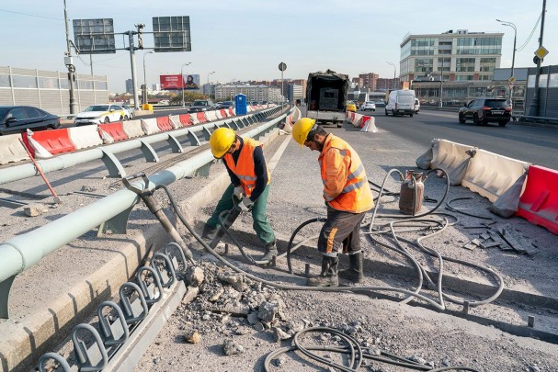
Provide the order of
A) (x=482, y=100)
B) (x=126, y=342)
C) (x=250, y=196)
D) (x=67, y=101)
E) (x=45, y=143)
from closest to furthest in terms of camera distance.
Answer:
(x=126, y=342) → (x=250, y=196) → (x=45, y=143) → (x=482, y=100) → (x=67, y=101)

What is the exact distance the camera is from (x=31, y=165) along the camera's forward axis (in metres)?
6.23

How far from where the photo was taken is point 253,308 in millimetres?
3856

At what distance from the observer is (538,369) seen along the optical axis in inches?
124

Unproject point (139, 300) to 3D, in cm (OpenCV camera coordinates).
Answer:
(-113, 93, 359)

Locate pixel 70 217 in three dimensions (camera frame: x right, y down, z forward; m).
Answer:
(-1.74, 0.26, 3.69)

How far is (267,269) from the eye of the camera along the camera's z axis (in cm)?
504

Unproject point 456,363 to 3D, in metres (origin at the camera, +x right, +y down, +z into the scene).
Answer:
(1.29, 1.29, 3.23)

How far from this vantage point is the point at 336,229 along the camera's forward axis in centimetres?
442

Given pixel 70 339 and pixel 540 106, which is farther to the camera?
pixel 540 106

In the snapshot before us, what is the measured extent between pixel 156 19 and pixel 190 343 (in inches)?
1592

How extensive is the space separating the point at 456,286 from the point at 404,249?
30.9 inches

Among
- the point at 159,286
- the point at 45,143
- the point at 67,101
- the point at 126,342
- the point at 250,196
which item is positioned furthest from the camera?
the point at 67,101

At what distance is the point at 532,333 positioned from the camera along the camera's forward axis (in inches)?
146

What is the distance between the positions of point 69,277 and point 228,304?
136cm

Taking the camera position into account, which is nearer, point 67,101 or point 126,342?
point 126,342

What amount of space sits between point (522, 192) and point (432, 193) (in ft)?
6.48

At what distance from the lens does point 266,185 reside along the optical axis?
5.16 metres

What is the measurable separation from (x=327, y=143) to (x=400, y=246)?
1.64 metres

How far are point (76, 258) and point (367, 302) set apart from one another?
2.77 metres

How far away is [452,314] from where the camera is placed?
4003 millimetres

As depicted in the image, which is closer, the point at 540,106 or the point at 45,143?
the point at 45,143

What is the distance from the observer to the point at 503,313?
4.10 m
